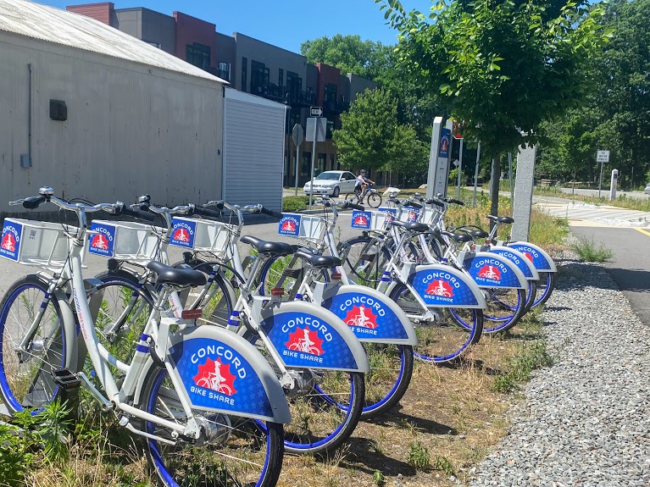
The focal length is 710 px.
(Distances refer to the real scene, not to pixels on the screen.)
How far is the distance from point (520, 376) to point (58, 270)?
3.70 m

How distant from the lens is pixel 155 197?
792 inches

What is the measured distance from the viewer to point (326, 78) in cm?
5905

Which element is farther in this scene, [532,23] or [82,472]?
[532,23]

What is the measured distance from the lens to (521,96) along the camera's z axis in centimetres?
986

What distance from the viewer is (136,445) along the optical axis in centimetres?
341

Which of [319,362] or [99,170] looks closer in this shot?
[319,362]

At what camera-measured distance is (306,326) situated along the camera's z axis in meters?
3.87

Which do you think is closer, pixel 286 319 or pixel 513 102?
pixel 286 319

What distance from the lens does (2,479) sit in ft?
9.79

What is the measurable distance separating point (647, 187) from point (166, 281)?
6041 cm

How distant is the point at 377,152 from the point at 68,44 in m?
38.4

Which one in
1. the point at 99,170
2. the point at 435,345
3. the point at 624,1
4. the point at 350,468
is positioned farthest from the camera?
the point at 624,1

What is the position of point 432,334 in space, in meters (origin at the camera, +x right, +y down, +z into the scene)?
(0.99, 0.85, 6.61)

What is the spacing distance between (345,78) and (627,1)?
32099 millimetres

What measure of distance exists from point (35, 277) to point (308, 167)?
52554mm

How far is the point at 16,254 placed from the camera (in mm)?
3781

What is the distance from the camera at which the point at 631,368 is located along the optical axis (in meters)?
6.16

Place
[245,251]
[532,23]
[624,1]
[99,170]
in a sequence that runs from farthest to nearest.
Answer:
[624,1] > [99,170] > [245,251] > [532,23]

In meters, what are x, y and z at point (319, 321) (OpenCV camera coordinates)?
(-0.03, 0.42, 3.84)

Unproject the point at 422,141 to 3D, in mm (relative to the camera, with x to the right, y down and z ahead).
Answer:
(9398, -9845, 69682)

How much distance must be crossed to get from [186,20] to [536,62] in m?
34.4

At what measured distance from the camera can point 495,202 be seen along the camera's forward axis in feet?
38.4
